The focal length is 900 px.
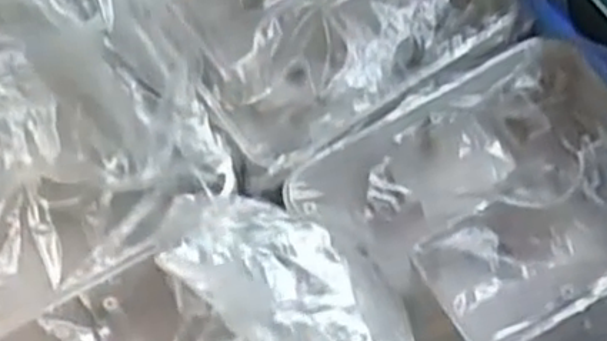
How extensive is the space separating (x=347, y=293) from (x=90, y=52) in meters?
0.133

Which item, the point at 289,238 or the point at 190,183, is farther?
the point at 190,183

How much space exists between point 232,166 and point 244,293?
2.39 inches

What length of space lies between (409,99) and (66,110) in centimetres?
13.5

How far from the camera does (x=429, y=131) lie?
349mm

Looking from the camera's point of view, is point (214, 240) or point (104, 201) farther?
point (104, 201)

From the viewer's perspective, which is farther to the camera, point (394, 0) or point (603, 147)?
point (394, 0)

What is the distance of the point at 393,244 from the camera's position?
351 mm

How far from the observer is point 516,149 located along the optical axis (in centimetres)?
36.0

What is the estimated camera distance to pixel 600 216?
30.5 centimetres

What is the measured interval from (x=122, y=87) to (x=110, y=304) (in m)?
0.080

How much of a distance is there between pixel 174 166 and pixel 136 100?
0.029 metres

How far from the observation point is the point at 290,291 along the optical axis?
29.4 centimetres

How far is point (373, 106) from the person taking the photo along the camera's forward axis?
1.114 ft

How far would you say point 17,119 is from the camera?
34.9cm

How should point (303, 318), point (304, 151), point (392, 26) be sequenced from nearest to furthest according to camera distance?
point (303, 318), point (304, 151), point (392, 26)

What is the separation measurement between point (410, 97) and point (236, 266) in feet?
0.321

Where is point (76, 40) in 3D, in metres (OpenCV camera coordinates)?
(-0.085, -0.048, 0.338)

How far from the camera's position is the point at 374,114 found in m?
0.339

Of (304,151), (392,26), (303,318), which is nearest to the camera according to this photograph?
(303,318)

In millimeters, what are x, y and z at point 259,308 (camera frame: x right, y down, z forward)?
(-14, 44, 290)

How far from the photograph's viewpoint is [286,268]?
0.977 feet

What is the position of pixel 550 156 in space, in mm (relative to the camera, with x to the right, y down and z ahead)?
(97, -6, 351)
